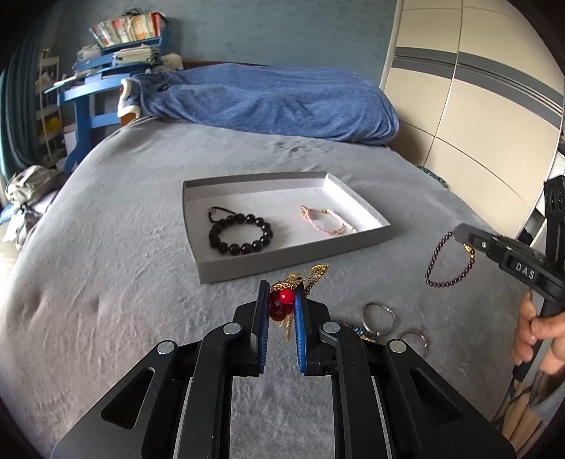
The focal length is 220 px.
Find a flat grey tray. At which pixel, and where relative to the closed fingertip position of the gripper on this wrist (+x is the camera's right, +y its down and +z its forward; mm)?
[383, 235], offset (163, -32, 195)

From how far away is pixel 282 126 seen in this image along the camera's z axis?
0.888 m

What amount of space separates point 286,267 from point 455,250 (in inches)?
15.55

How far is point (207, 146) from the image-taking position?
568 mm

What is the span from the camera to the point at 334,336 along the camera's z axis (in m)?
0.073

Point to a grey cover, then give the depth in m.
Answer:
(124, 247), 0.234 m

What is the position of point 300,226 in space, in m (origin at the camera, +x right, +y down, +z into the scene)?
(0.028, -0.011, 0.336)

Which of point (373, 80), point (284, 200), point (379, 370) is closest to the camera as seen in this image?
point (379, 370)

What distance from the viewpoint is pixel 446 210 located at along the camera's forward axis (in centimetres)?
53.1

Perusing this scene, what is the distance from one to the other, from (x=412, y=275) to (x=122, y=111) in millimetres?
1127

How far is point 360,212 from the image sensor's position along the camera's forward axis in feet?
1.244

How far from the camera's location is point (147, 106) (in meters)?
0.687

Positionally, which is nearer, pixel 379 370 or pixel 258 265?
pixel 379 370

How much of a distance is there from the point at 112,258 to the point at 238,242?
175 millimetres

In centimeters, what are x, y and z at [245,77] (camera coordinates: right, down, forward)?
(-19.4, -82.1, 92.3)

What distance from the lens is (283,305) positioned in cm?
12.3

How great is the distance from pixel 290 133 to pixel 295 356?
0.918 m

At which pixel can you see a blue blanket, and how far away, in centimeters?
(268, 102), 84.4 centimeters

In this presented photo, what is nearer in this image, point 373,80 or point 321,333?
point 321,333

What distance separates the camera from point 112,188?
328mm
